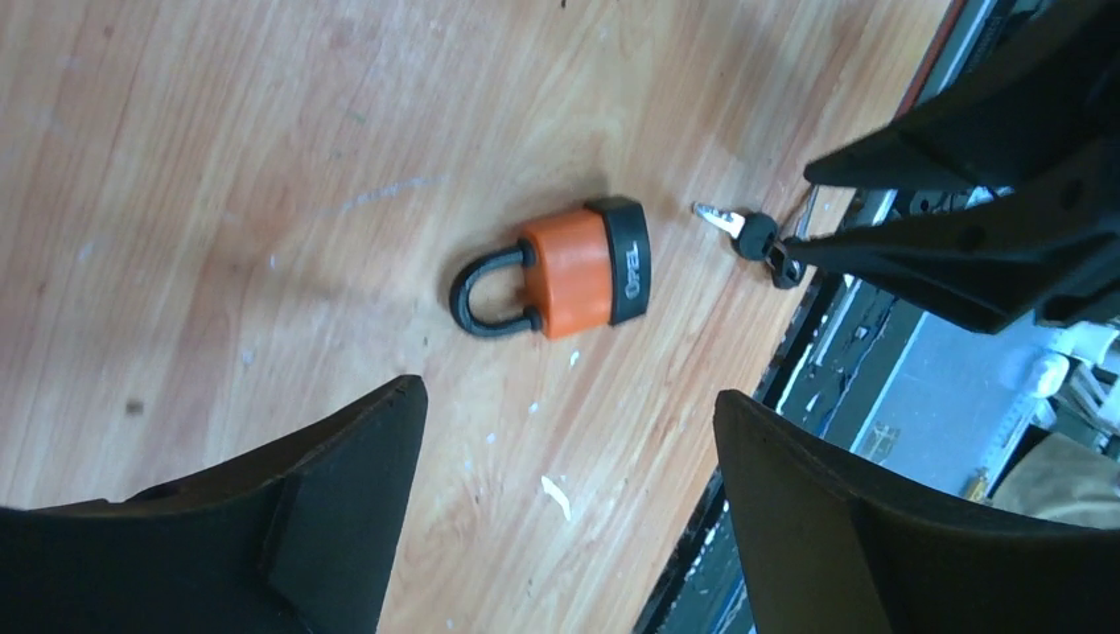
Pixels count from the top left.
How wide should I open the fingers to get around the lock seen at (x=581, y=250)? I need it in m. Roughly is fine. About 0.04 metres
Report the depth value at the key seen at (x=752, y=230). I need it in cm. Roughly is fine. About 26 centimetres
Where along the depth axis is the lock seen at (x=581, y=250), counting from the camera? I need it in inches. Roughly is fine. About 8 inches
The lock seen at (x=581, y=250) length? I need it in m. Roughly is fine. About 0.07 metres
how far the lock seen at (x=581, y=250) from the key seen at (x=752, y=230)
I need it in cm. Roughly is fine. About 11 centimetres
